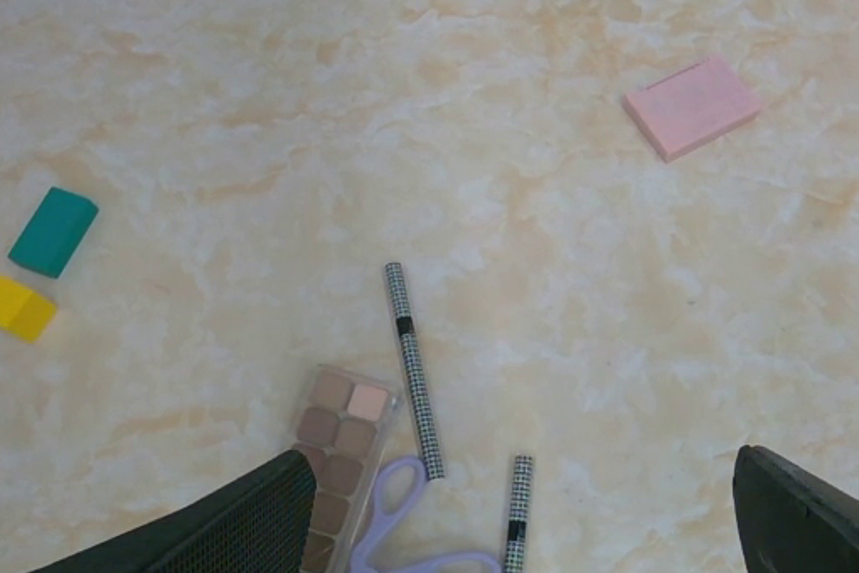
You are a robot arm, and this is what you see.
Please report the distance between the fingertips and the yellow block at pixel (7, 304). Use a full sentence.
Distance from the claw tips to the yellow block at pixel (7, 304) is estimated at 370 millimeters.

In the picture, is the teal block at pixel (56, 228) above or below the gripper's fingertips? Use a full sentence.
In the picture, the teal block at pixel (56, 228) is above the gripper's fingertips.

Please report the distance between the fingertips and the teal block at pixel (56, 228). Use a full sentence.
Distance from the claw tips to the teal block at pixel (56, 228) is estimated at 392 millimeters.

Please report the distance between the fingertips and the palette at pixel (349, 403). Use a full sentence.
Distance from the claw tips to the palette at pixel (349, 403) is estimated at 272 millimeters.

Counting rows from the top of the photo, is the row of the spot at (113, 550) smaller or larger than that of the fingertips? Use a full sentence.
The row number is larger for the spot at (113, 550).

